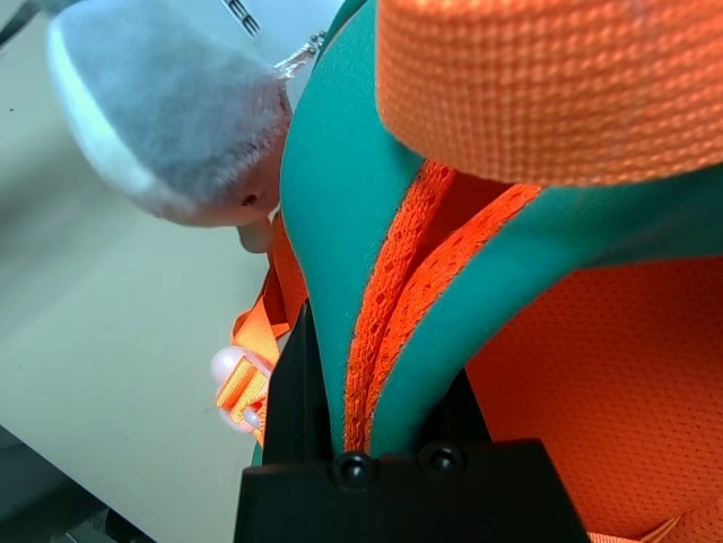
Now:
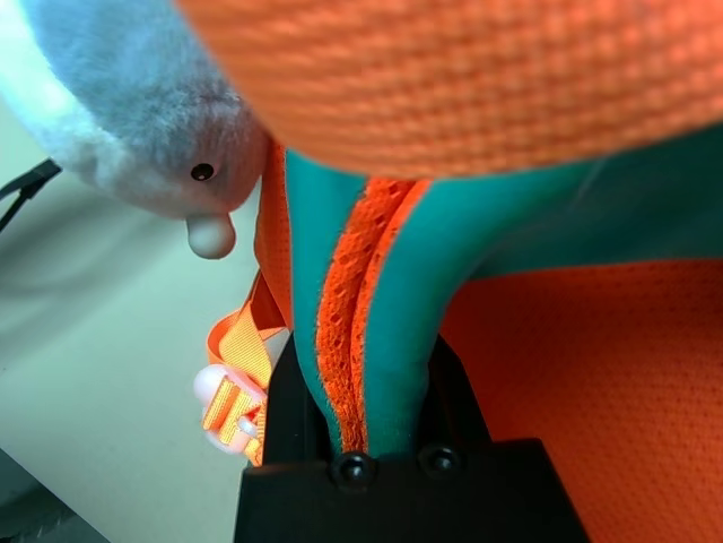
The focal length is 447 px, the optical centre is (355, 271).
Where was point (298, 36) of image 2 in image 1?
moved
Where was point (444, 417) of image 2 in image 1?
on the gripper
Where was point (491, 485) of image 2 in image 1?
on the gripper
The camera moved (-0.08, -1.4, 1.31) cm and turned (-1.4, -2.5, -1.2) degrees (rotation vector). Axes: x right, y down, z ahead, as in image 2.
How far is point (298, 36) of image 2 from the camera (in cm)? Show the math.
Match in image 1: it moved, so can't triangulate
Depth: about 4.7 cm
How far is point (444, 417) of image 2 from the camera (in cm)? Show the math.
Match in image 1: it moves with the camera, so can't triangulate
Depth: about 8.1 cm
